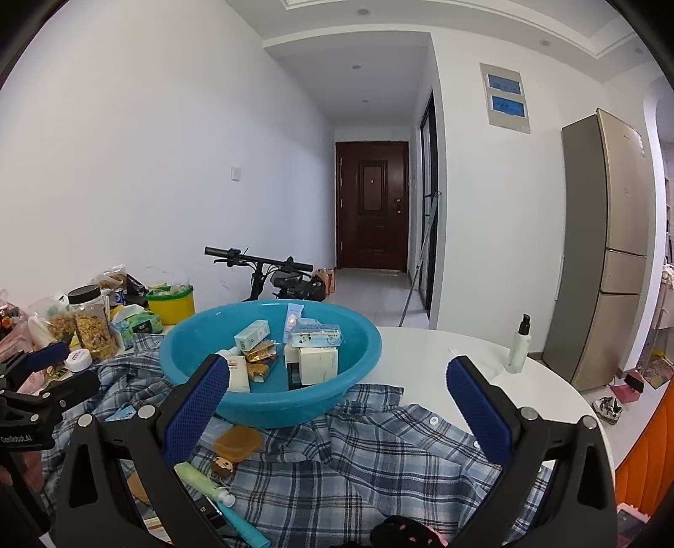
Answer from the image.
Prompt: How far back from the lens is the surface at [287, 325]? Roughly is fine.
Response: 0.52 m

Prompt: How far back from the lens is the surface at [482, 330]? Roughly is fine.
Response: 1.59 m

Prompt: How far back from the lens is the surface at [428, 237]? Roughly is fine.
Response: 2.72 m

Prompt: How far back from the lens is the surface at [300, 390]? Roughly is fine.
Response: 0.25 m

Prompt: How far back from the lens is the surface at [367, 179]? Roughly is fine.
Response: 4.03 m

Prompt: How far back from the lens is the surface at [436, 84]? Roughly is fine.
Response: 1.32 m

